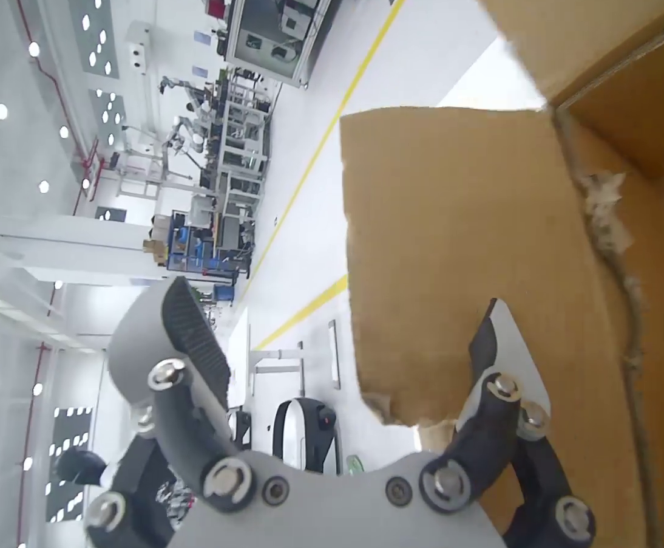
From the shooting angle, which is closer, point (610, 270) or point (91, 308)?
point (610, 270)

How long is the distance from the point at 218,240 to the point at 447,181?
523.5cm

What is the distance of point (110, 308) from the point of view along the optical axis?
22.539ft

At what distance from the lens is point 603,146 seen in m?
0.165

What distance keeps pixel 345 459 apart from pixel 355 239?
6.459ft

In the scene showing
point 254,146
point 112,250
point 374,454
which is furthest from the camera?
point 112,250

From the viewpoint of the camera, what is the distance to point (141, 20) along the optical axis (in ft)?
18.215

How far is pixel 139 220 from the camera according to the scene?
646.5 cm

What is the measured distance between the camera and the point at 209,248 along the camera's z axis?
539.4cm

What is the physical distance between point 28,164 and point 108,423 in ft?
18.443

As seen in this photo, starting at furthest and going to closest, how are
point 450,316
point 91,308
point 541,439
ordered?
point 91,308 > point 450,316 > point 541,439

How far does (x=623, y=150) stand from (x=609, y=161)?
0.87 inches

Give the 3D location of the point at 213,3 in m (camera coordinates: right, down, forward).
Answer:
(-1.143, -2.589, 2.729)

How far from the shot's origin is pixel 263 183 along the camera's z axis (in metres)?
4.821

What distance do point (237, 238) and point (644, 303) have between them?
5.287 metres

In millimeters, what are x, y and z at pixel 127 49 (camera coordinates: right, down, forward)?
(-4259, -4672, 5905)

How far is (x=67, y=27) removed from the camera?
17.900 ft

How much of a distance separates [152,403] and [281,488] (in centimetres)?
4.5

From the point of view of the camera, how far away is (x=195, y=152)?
4.835 m

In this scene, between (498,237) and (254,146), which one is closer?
(498,237)

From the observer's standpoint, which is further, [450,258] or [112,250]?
[112,250]

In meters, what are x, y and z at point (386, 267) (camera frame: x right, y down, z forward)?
(0.024, -0.003, 0.127)

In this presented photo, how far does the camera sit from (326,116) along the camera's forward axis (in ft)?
8.548
